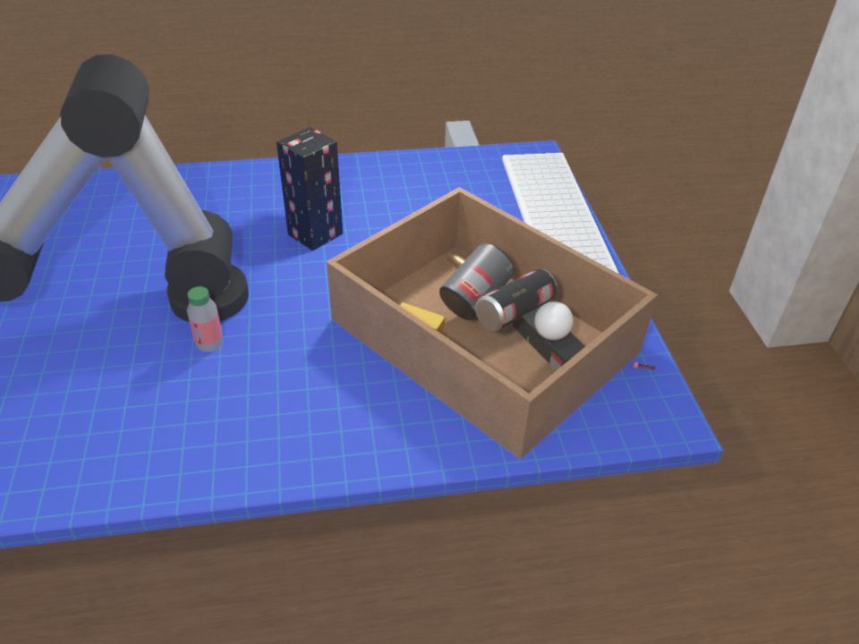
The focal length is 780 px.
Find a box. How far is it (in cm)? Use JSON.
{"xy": [310, 187], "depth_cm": 132.3}
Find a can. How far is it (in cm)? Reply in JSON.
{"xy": [515, 299], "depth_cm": 111.9}
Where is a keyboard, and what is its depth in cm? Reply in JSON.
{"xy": [556, 203], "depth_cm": 150.7}
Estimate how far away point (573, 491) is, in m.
2.143
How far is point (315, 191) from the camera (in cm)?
133.6
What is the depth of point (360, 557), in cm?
198.1
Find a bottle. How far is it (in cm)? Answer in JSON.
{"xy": [204, 320], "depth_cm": 117.1}
